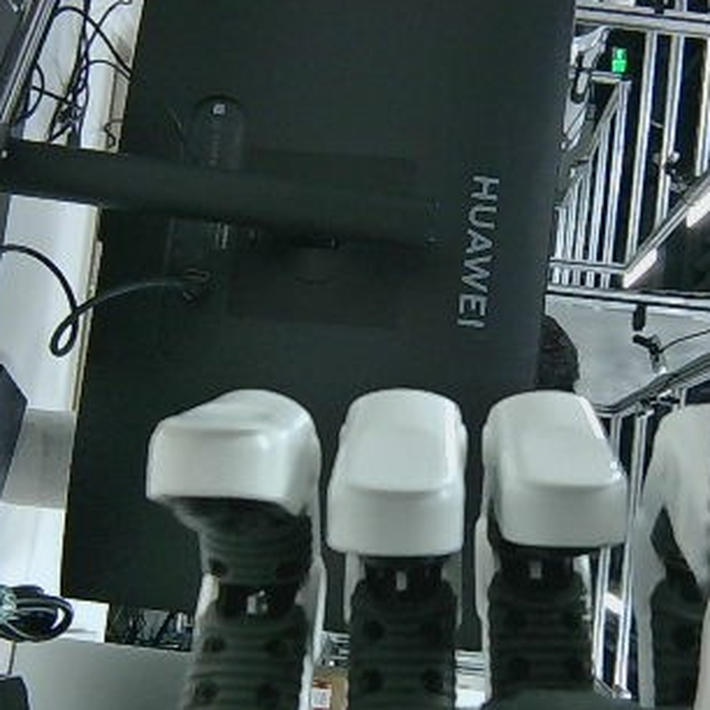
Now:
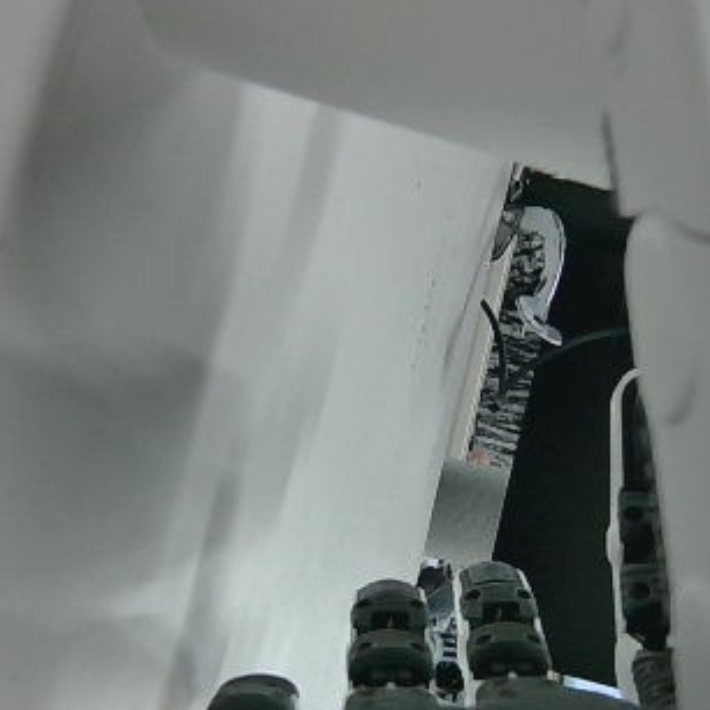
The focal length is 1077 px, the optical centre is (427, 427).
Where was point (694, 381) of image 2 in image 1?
moved
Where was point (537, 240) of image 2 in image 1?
hidden
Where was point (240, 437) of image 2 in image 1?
out of view
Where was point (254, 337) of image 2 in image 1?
out of view
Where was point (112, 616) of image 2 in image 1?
out of view
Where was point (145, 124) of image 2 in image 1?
out of view
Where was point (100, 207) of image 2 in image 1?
out of view
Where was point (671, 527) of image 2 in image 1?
on the gripper
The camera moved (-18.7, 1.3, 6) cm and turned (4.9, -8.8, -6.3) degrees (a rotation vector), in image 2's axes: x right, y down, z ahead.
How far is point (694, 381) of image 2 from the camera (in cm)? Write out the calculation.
In image 1: it moved, so can't triangulate
Depth by eye ≈ 7.8 cm
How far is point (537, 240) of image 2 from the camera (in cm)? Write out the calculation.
In image 1: hidden, so can't triangulate
Depth by eye ≈ 63.4 cm
